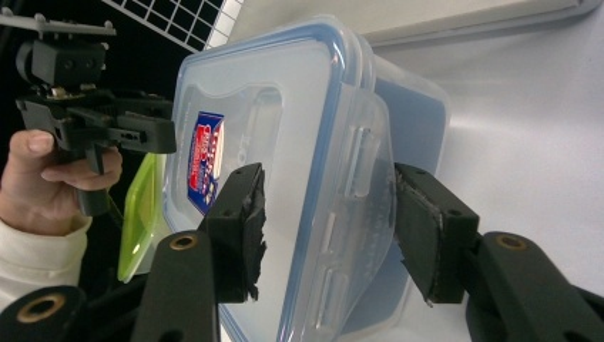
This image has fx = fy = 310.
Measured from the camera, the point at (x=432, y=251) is 7.2 centimeters away.
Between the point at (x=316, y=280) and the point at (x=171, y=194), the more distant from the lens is the point at (x=171, y=194).
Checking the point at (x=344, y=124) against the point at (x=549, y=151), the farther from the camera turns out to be the point at (x=549, y=151).
